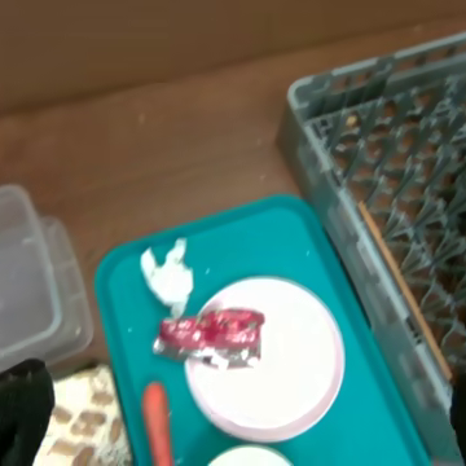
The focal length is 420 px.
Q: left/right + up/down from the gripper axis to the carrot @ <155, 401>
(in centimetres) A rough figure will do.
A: 11 to the left, 30 down
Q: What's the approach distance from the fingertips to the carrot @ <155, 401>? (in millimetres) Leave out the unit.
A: 267
